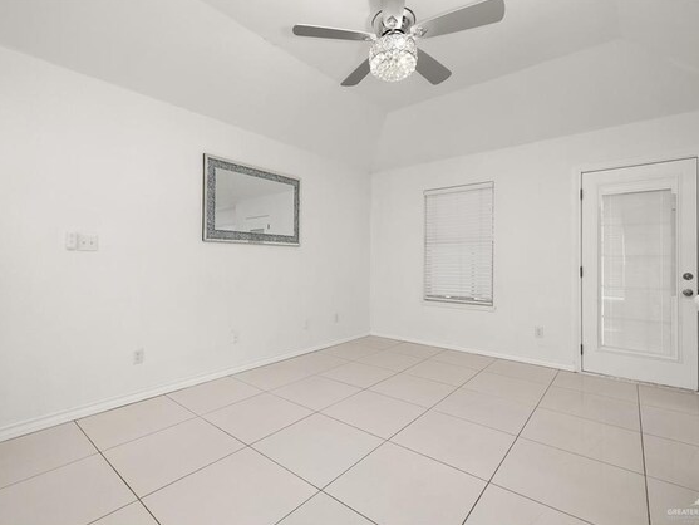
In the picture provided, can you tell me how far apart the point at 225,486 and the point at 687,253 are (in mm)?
4112

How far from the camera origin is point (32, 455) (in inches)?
73.1

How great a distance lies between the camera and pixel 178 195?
9.45ft

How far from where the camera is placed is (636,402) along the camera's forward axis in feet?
9.13

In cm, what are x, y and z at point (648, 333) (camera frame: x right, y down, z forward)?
(285, 68, 325)

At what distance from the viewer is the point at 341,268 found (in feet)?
15.2

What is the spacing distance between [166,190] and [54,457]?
2.01m

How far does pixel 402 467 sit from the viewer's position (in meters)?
1.82

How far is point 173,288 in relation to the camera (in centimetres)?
285

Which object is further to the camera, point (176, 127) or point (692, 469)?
point (176, 127)

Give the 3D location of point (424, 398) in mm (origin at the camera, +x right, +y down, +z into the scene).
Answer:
(621, 1135, 2759)

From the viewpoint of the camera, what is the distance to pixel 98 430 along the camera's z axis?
7.06ft

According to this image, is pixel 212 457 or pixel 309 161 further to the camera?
pixel 309 161

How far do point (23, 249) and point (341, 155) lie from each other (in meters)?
3.42

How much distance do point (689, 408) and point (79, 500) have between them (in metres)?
4.11

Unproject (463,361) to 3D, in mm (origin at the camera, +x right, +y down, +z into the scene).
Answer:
(1314, 1142, 3853)

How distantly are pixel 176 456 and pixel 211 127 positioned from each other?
2759 millimetres

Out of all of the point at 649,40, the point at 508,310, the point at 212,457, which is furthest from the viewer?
the point at 508,310

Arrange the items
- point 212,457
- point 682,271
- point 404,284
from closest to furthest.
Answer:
point 212,457
point 682,271
point 404,284

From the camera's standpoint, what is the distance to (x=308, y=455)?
1.92 m

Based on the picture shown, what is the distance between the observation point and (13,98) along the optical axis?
6.72ft

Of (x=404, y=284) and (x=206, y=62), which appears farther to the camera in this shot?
(x=404, y=284)

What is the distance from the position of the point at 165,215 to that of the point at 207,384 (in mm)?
1587
